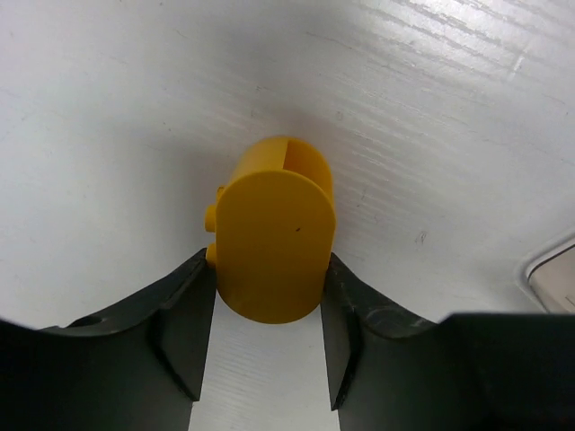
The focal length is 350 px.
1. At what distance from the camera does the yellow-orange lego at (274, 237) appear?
around 4.5 inches
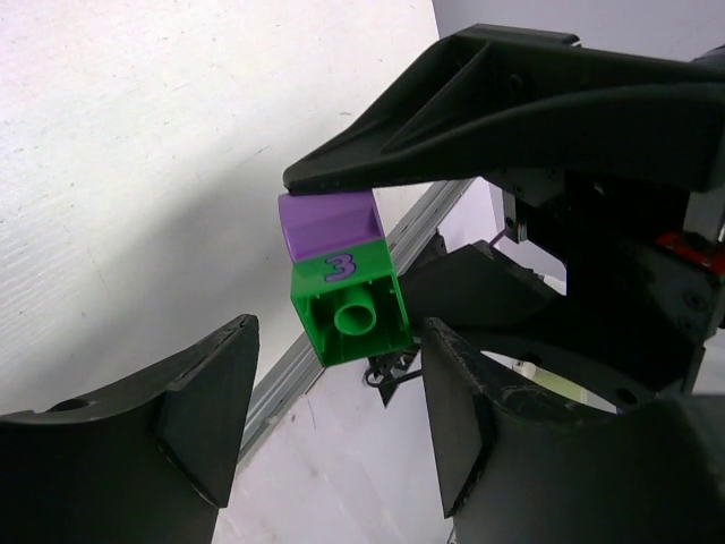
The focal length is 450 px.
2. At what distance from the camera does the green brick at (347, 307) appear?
around 5.4 inches
